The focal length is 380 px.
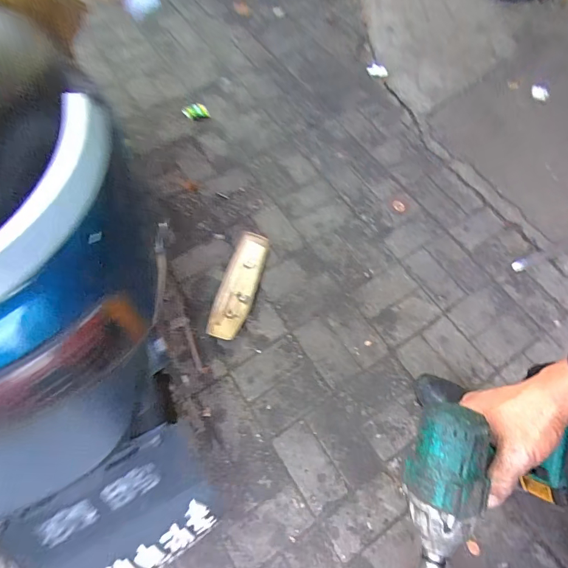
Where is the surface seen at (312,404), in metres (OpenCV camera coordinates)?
(0.074, 0.308, 0.978)

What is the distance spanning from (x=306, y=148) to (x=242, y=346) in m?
0.75

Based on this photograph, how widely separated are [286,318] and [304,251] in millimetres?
236

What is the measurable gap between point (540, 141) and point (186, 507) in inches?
61.09

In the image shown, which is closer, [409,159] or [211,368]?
[211,368]

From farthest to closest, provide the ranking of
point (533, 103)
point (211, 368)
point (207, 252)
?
point (533, 103), point (207, 252), point (211, 368)

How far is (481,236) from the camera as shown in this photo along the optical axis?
1.24 meters

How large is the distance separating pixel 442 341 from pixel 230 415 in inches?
24.21

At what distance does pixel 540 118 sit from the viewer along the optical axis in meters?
1.37

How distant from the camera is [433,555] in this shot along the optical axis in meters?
0.34

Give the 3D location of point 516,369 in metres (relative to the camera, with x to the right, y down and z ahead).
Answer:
(0.626, 0.230, 1.030)

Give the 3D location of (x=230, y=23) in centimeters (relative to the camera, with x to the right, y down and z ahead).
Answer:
(-23.2, -112.0, 164.6)

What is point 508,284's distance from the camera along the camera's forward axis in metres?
1.16

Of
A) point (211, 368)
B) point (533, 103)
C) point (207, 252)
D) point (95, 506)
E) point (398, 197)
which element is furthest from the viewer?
point (533, 103)

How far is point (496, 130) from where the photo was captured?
1378mm

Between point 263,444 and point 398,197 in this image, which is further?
point 398,197

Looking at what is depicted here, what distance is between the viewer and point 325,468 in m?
0.91

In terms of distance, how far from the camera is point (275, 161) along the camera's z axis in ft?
4.37

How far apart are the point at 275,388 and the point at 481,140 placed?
1.14 metres

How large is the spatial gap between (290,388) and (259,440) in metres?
0.15

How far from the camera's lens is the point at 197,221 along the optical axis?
1201mm

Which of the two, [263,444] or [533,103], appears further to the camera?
[533,103]

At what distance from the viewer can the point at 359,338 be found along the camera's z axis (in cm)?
106.3
